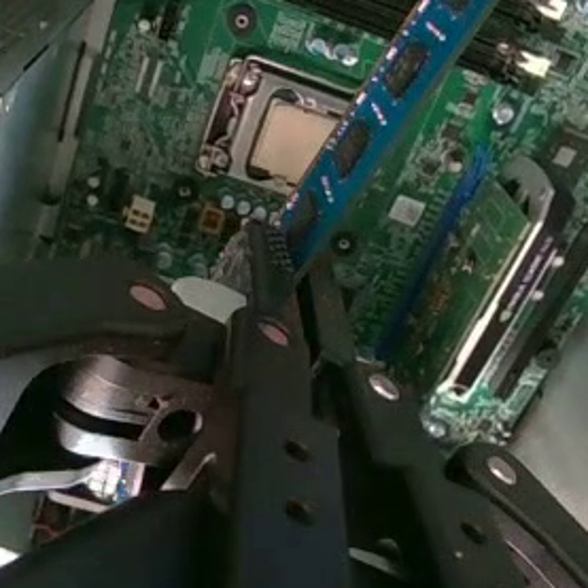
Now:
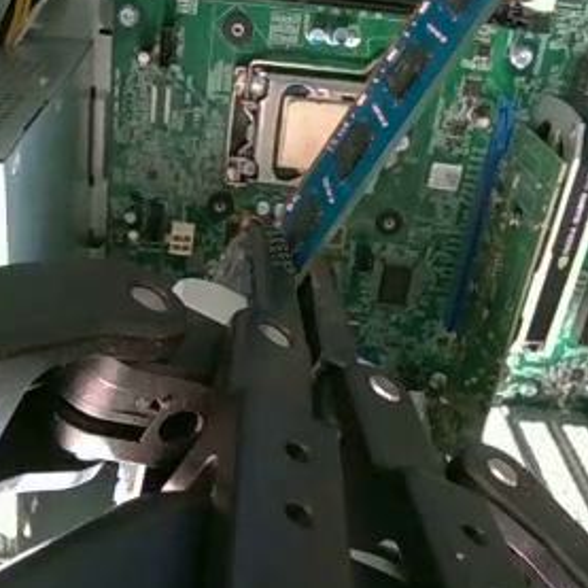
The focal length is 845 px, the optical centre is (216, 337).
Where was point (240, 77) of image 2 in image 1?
[234, 68]
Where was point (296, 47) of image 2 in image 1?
[294, 52]
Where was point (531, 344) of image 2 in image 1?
[457, 387]
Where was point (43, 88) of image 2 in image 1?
[42, 31]
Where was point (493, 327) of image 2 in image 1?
[425, 364]
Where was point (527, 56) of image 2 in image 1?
[508, 113]
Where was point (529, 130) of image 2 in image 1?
[498, 184]
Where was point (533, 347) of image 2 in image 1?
[458, 390]
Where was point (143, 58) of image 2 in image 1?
[143, 26]
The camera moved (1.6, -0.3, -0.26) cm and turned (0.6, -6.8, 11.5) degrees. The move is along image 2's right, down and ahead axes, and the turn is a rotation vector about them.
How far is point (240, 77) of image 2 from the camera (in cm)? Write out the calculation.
In image 1: (234, 68)
Lens distortion: small
Without the rotation = (234, 68) rotated by (-0.6, 6.8, -11.5) degrees = (281, 68)
Parallax in x = 281 - 240 = 41 px
Pixels from centre = 281 - 216 = 65 px
Depth = (focal length × move right - pixels from centre × move ahead) / parallax = (845 × 1.6 - 65 × (-0.26)) / 41 = (1352 - (-16.9)) / 41 = 1368.9 / 41 = 33.4 cm
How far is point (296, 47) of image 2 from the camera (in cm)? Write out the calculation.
In image 1: (294, 52)
Lens distortion: small
Without the rotation = (294, 52) rotated by (-0.6, 6.8, -11.5) degrees = (337, 38)
Parallax in x = 337 - 296 = 41 px
Pixels from centre = 337 - 216 = 121 px
Depth = (focal length × move right - pixels from centre × move ahead) / parallax = (845 × 1.6 - 121 × (-0.26)) / 41 = (1352 - (-31.46)) / 41 = 1383.46 / 41 = 33.7 cm
